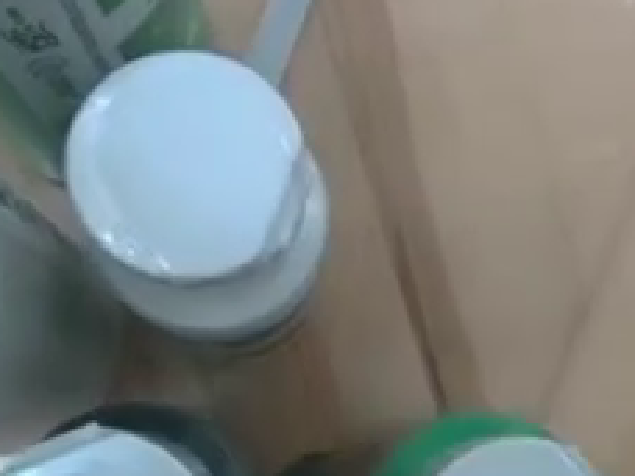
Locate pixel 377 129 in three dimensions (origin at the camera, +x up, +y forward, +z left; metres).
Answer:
(0.025, 0.218, -0.015)

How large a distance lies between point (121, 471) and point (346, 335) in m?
0.116

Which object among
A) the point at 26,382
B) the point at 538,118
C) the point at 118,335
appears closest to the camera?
the point at 26,382

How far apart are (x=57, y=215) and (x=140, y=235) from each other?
0.326 feet

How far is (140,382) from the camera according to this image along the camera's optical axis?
0.205 meters

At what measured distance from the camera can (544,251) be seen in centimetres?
21.3

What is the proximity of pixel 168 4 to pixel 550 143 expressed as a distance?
10.5 centimetres

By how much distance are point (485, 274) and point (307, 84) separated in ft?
0.200

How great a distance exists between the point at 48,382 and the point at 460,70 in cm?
12.3

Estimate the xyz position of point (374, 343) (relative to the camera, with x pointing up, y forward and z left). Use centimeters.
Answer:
(-2.5, 20.8, -1.4)

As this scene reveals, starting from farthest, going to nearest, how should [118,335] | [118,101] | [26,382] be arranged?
[118,335], [26,382], [118,101]

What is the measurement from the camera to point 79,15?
0.131 metres

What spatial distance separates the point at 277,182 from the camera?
0.360 ft

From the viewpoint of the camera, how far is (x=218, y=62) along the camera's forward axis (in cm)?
11.2

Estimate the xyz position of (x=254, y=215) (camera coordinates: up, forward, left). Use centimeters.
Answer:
(0.2, 10.8, 0.7)

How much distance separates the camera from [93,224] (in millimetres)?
106

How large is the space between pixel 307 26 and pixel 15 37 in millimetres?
103

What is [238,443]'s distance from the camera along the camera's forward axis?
0.665 feet

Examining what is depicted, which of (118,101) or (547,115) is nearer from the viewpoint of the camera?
(118,101)

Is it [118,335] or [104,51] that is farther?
[118,335]

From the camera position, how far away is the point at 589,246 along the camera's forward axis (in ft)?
0.702

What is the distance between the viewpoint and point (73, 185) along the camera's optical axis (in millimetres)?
107

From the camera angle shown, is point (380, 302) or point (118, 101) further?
point (380, 302)
